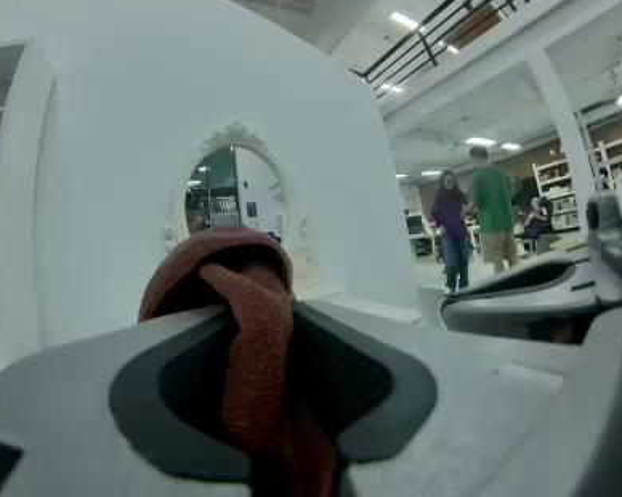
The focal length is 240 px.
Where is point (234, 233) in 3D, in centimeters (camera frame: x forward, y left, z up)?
(11.0, 3.5, 0.6)

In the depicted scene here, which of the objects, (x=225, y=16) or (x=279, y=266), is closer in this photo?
(x=279, y=266)

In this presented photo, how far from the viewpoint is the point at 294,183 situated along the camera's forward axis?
42.86 inches

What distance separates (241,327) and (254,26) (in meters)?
1.64

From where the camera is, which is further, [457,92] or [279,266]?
[457,92]

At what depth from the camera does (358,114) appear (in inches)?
54.29

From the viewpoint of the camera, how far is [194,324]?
0.09 m

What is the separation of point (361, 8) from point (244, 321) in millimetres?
6032

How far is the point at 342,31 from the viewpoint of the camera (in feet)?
13.45

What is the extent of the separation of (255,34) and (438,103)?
335.7cm

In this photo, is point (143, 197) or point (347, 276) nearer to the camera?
point (143, 197)

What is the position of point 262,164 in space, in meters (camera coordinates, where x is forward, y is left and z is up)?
(1.058, 0.223, 0.387)

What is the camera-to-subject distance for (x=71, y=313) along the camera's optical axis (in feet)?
2.15

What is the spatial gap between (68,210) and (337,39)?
6.04 metres

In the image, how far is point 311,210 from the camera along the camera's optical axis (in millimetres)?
1148

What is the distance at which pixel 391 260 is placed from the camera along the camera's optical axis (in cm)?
144.0

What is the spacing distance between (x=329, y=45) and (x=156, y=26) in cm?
538.6

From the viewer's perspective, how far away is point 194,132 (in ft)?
2.87

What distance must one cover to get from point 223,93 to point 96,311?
1092mm

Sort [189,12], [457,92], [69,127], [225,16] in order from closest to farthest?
1. [69,127]
2. [189,12]
3. [225,16]
4. [457,92]

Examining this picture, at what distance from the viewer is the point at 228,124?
915mm

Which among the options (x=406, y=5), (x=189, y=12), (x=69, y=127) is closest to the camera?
(x=69, y=127)

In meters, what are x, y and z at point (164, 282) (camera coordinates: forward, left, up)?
(0.100, 0.065, -0.019)
